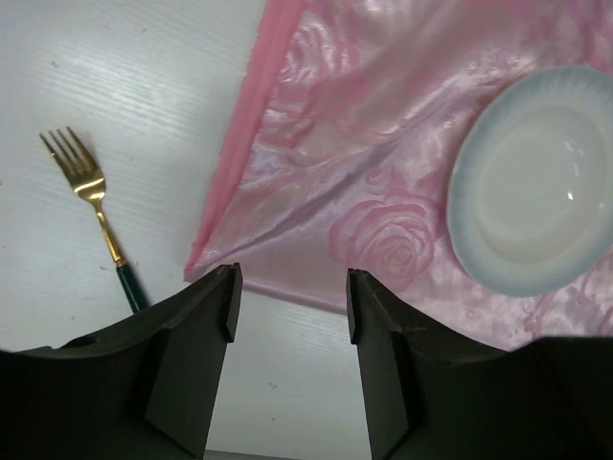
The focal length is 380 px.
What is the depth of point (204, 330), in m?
0.11
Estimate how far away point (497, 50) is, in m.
0.31
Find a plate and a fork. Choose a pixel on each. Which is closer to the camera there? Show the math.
Plate: at (531, 196), depth ≈ 36.9 cm
Fork: at (78, 163), depth ≈ 27.2 cm
Comparison: 27.2 < 36.9
Closer: fork
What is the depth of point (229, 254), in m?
0.30
